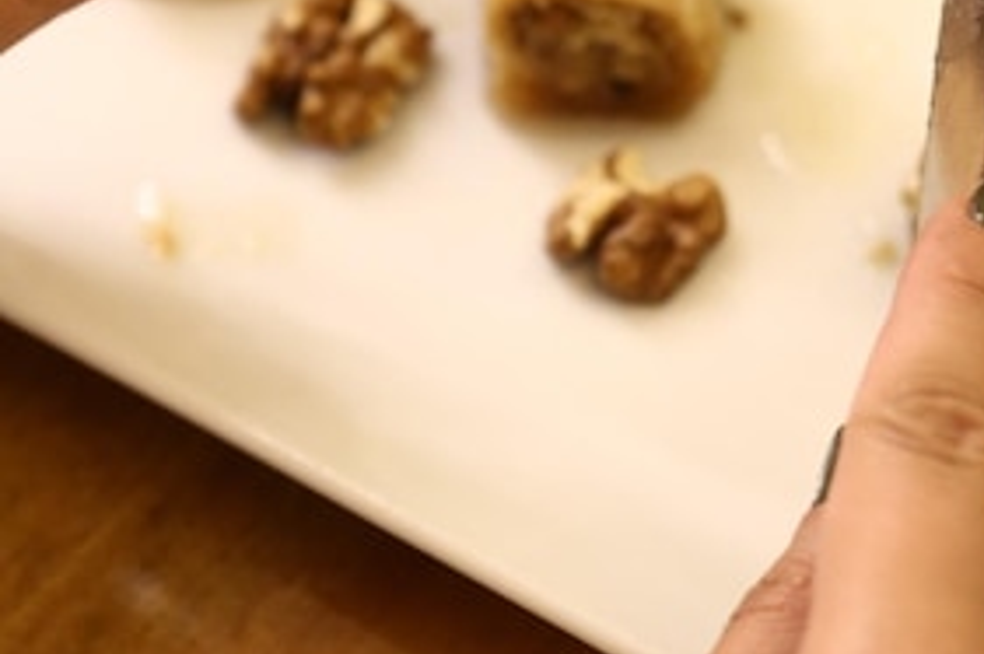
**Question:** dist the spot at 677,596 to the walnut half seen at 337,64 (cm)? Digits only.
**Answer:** 11.6

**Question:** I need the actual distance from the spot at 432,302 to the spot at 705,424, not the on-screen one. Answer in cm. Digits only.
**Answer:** 5.2

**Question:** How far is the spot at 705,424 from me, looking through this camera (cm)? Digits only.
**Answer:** 61.3

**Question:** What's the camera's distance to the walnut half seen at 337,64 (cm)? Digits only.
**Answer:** 64.0

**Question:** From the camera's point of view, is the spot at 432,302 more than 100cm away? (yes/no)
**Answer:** no

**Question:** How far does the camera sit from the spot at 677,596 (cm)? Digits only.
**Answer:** 58.9

